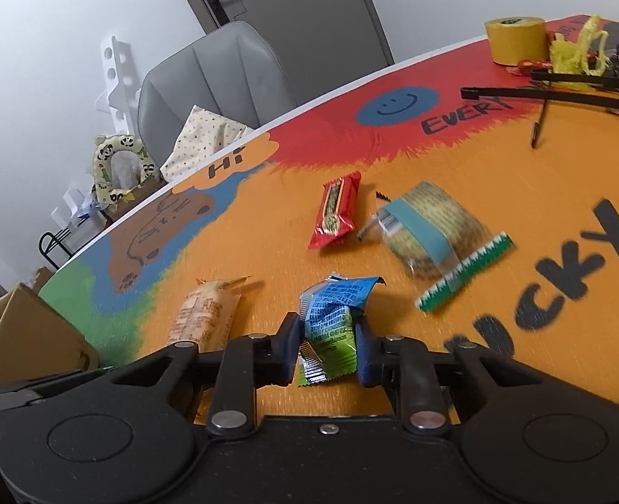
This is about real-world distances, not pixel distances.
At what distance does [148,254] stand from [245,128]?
638mm

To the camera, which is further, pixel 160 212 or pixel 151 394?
pixel 160 212

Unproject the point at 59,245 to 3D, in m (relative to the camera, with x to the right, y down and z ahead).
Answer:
(-1.723, -0.026, 1.879)

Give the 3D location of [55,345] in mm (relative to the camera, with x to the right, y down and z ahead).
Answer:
(-194, 72, 198)

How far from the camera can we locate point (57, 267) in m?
1.829

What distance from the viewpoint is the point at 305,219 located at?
0.258 m

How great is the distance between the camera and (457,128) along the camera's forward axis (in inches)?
10.21

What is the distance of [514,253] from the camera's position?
6.34 inches

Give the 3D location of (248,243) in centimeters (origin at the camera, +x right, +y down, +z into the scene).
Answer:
(-4.9, -0.7, 27.0)

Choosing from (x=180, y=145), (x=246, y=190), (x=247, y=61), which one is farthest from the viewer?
(x=180, y=145)

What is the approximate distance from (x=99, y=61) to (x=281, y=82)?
1.304 m

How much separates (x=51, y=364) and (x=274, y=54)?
2.703ft

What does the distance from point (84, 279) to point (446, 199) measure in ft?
1.440

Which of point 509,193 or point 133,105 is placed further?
point 133,105

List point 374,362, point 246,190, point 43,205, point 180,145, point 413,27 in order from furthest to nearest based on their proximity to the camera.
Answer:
point 43,205 > point 413,27 > point 180,145 > point 246,190 > point 374,362

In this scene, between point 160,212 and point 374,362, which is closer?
point 374,362

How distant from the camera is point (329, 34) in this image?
1532mm

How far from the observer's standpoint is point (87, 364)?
225 millimetres

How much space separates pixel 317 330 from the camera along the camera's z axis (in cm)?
13.2

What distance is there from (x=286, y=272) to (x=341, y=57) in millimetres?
1763

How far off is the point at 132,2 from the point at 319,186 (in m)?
1.752

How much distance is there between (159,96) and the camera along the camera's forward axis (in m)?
0.856

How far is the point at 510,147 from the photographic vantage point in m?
0.215
